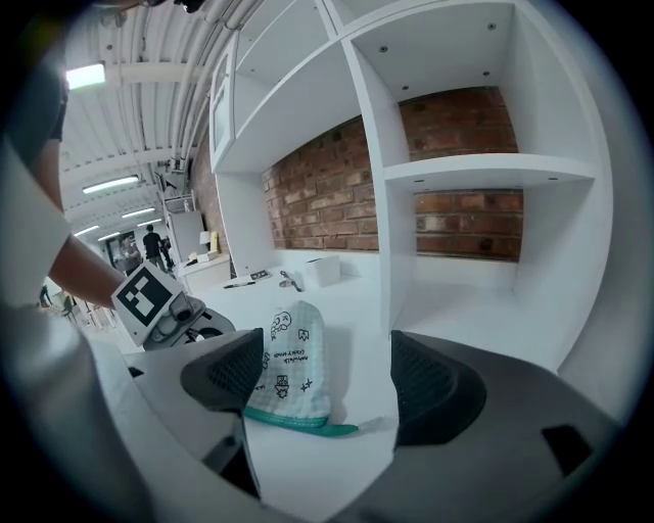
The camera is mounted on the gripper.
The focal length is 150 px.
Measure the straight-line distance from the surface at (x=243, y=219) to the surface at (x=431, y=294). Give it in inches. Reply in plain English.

Straight-line distance, the surface at (x=243, y=219) to the surface at (x=431, y=294): 31.5 inches.

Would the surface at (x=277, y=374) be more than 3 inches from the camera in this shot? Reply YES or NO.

YES

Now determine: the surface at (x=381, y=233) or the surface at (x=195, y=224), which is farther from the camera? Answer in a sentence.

Of the surface at (x=381, y=233) and the surface at (x=195, y=224), the more distant from the viewpoint is the surface at (x=195, y=224).

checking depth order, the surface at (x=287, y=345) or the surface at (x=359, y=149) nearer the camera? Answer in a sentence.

Of the surface at (x=359, y=149) and the surface at (x=287, y=345), the one nearer the lens is the surface at (x=287, y=345).

